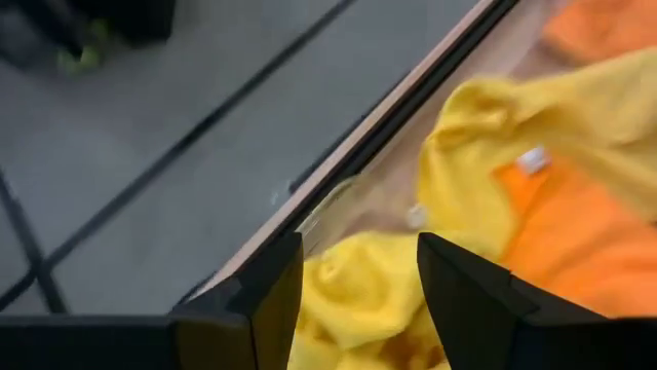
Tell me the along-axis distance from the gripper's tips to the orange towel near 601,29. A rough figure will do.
Roughly 287 millimeters.
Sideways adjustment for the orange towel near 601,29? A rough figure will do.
Around 272 millimeters to the right.
